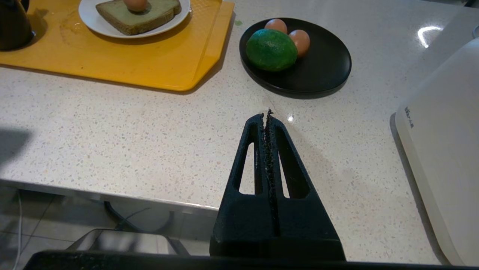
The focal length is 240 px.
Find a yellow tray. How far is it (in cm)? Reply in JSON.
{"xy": [163, 61], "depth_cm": 41.1}
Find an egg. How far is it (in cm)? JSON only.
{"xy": [300, 36], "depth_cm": 40.8}
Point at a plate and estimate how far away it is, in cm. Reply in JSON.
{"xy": [90, 16], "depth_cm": 43.5}
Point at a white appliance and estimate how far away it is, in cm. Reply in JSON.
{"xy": [438, 113], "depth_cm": 28.7}
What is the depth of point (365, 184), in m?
0.319
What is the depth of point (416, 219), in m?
0.299
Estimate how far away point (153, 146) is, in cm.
32.5
